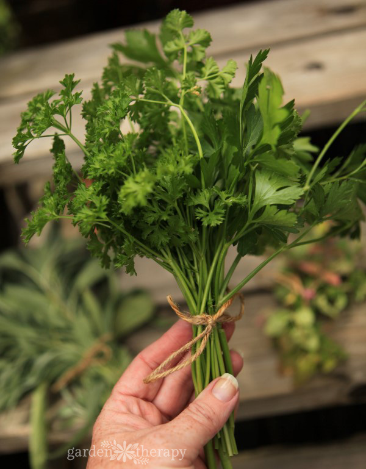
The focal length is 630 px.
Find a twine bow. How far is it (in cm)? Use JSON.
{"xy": [200, 336], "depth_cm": 37.0}
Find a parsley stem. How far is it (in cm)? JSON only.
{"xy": [264, 264], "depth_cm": 36.3}
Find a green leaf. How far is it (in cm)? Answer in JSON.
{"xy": [271, 107], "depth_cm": 31.0}
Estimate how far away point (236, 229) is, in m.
0.37
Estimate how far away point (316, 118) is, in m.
0.55
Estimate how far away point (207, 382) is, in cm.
38.5
